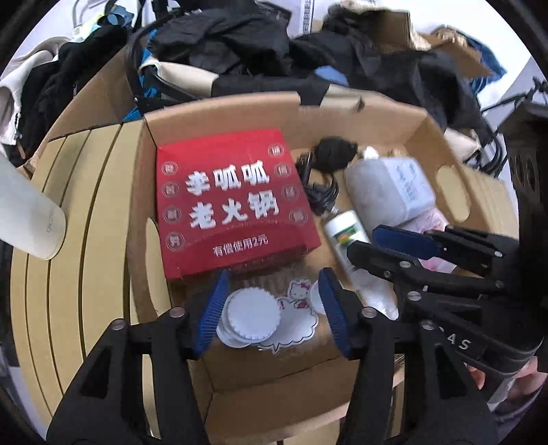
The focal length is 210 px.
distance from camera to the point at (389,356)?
4.9cm
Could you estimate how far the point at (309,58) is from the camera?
27.9cm
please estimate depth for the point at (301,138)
18.0cm
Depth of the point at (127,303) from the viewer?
13.1cm
